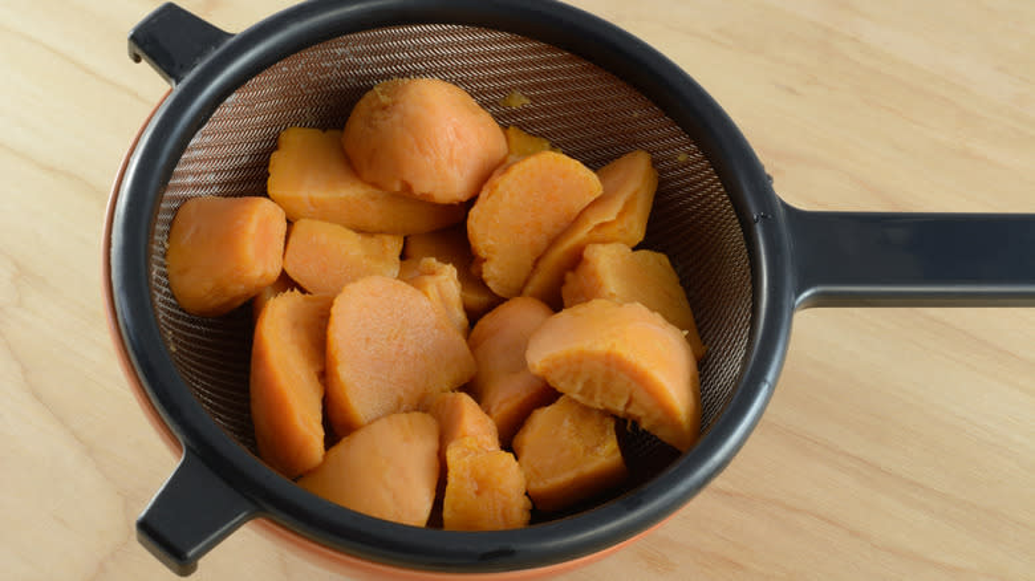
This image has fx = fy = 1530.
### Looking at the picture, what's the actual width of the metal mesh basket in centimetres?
17.4 centimetres.

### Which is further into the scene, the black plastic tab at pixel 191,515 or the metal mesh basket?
The metal mesh basket.

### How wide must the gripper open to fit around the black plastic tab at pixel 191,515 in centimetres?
2.5 centimetres.

